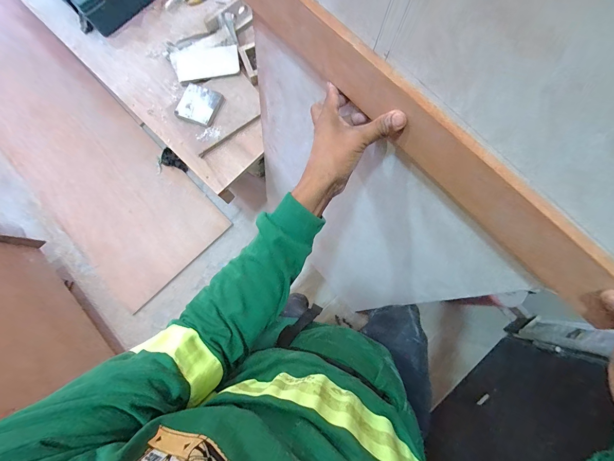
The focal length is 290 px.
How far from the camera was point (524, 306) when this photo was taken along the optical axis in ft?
4.11

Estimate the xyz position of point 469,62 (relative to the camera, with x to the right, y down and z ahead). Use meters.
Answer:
(0.154, -0.159, 0.275)

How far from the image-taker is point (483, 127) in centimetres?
30.4

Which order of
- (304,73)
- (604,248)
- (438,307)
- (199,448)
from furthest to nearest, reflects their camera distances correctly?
1. (438,307)
2. (304,73)
3. (604,248)
4. (199,448)

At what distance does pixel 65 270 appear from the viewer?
1357mm

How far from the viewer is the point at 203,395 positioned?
314 mm

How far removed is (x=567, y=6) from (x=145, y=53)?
116.9 cm

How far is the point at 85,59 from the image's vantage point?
106.5 cm

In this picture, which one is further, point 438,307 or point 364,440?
point 438,307

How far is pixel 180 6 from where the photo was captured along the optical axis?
3.431 ft

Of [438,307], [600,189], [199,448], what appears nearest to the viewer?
[199,448]

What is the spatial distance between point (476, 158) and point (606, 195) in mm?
111

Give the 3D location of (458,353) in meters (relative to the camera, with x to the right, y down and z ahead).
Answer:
(0.666, 0.542, 1.275)

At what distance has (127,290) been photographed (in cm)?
137.1

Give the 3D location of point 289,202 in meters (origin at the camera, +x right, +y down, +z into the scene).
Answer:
(-0.022, -0.035, 0.364)

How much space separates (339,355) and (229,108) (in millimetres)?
803

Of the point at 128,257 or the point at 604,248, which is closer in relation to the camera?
the point at 604,248

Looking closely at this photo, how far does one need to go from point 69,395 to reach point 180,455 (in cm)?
11.2

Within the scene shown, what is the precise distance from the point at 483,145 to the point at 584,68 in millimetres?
107

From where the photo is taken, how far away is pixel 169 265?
1.37 m

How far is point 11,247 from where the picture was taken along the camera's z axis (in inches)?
44.56

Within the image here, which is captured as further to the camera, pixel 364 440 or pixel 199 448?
pixel 364 440

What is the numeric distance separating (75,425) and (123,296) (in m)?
1.35
